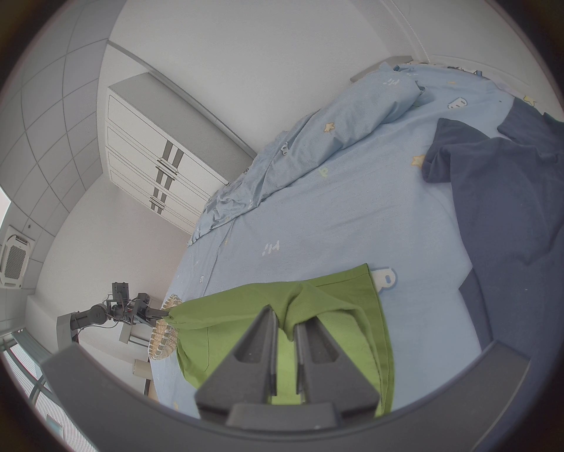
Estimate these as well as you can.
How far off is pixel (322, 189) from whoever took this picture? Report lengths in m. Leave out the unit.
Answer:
0.328
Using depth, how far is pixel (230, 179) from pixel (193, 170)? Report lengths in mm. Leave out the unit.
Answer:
361
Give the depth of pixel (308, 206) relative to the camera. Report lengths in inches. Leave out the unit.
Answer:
13.0
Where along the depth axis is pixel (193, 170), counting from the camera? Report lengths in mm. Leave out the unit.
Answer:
1206
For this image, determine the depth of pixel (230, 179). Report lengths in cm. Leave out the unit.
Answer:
128.0
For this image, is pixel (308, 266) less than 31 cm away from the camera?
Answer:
Yes.
